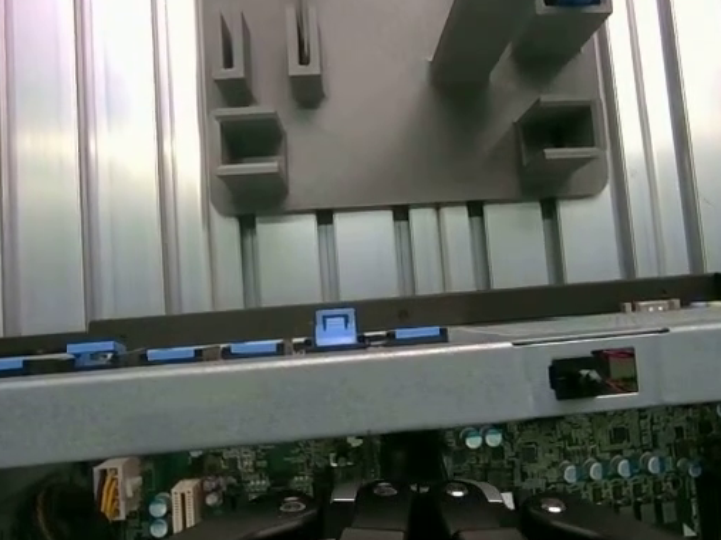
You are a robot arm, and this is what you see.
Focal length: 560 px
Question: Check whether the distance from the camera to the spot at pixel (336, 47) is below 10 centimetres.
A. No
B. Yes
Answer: A. No

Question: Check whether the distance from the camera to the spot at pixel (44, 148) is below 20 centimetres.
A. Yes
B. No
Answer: B. No

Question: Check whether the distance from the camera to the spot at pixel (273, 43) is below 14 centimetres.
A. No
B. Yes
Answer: A. No

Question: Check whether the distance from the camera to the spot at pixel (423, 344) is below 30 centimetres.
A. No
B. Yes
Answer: B. Yes

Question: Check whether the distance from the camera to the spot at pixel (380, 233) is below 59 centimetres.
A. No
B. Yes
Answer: B. Yes

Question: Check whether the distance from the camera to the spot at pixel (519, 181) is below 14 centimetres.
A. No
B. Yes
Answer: A. No

